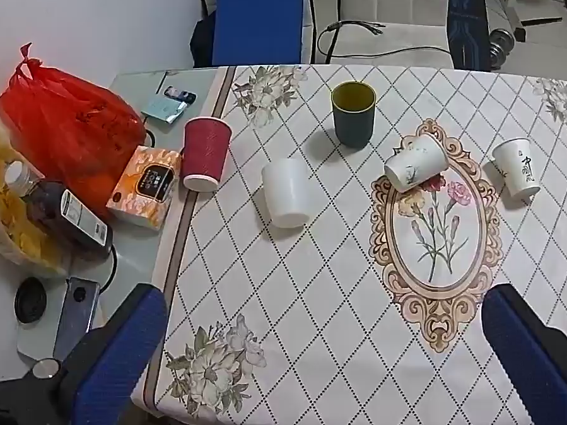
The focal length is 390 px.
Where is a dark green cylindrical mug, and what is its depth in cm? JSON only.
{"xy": [352, 98], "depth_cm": 64.8}
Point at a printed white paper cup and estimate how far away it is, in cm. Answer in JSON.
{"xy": [422, 161], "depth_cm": 60.1}
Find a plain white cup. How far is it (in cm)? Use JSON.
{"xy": [286, 178], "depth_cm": 59.5}
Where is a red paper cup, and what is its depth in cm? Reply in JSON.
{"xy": [205, 150], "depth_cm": 64.5}
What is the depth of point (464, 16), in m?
1.79
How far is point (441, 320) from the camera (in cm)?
51.9
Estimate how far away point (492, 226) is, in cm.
59.4
